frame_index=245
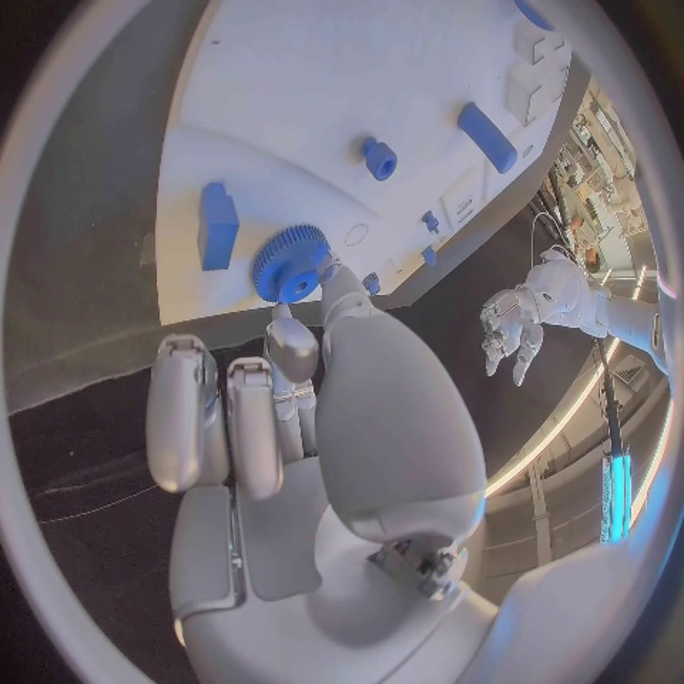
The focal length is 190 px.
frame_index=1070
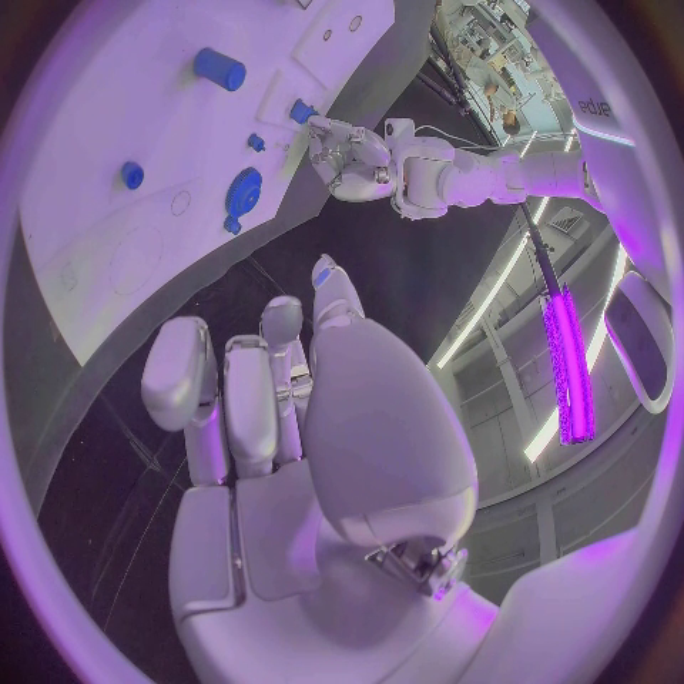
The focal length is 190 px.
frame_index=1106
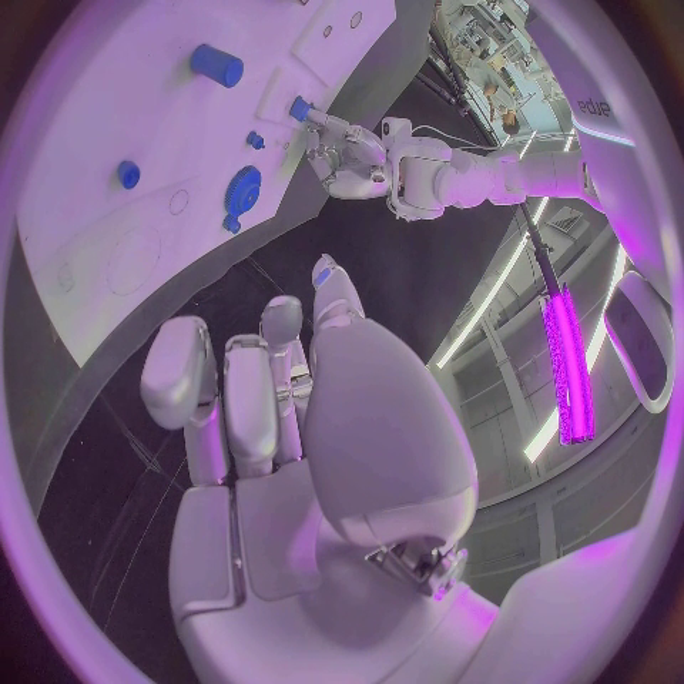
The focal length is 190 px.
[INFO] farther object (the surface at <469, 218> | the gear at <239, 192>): surface at <469, 218>
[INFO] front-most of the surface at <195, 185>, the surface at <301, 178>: surface at <195, 185>
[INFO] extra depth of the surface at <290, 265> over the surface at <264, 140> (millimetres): 782
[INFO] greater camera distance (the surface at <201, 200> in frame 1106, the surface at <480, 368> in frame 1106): surface at <480, 368> in frame 1106
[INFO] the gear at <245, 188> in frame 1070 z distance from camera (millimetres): 199
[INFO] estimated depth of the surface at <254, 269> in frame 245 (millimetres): 119
